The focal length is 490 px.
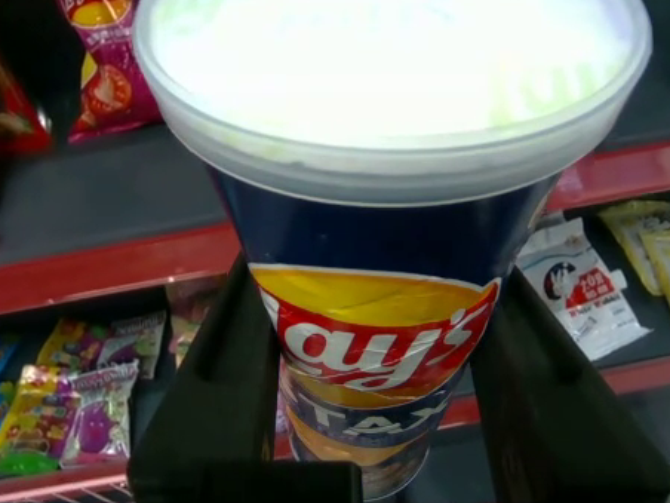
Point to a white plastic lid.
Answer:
[387,202]

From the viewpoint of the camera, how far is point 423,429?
0.11 metres

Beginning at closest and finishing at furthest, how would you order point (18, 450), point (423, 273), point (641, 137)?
point (423, 273) → point (641, 137) → point (18, 450)

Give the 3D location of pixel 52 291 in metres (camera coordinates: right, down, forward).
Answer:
(-0.234, 0.034, 0.398)

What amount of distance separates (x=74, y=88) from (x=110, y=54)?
0.438 ft

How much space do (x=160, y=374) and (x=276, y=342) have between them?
759mm

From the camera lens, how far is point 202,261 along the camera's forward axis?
0.39 meters

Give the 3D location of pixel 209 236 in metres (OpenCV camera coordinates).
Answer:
(-0.099, -0.011, 0.383)

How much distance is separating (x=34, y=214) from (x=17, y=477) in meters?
0.52

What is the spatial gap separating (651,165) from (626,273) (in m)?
0.48

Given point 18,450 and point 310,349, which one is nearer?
point 310,349

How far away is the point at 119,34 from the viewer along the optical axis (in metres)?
0.45

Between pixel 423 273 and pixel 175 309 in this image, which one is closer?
pixel 423 273

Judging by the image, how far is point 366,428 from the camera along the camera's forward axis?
105mm

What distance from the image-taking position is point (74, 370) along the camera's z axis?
2.608 ft

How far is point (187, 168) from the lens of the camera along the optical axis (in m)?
0.44

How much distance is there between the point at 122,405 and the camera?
2.362 ft

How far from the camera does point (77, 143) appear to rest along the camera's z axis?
0.51m
